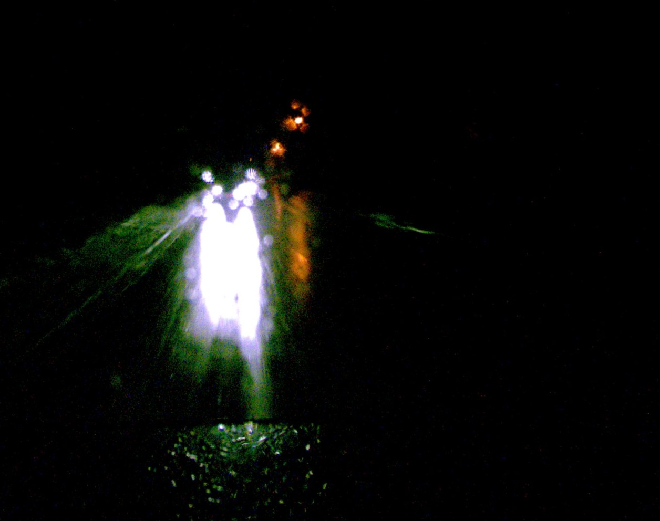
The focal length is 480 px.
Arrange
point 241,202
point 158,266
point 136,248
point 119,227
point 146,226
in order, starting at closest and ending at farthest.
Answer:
point 158,266, point 136,248, point 119,227, point 146,226, point 241,202

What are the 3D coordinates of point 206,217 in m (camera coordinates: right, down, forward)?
(-4.76, -1.58, 18.24)

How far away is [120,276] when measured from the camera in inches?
292

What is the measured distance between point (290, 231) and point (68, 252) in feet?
21.9

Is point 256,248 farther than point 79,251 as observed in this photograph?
Yes

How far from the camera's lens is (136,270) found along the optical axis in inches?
325

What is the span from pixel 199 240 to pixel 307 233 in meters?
3.04

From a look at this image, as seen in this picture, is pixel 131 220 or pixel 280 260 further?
pixel 131 220

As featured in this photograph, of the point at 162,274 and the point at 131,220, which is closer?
the point at 162,274

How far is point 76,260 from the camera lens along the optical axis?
28.1ft

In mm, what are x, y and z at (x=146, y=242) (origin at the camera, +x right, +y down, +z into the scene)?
(-4290, -348, 10896)

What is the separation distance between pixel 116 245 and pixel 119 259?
1.78 metres

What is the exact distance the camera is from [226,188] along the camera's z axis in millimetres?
24982

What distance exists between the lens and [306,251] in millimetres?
10632

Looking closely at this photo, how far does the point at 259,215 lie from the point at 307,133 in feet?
110

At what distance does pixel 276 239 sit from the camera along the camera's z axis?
40.2ft

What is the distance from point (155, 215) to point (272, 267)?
1051 cm

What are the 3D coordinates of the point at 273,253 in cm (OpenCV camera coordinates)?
(-119, -14, 1033)

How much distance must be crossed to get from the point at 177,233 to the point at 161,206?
28.6 feet

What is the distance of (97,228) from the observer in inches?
523

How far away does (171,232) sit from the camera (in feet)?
42.1

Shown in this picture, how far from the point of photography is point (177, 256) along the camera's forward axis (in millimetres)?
9809

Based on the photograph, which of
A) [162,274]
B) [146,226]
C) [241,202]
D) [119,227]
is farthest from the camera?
[241,202]
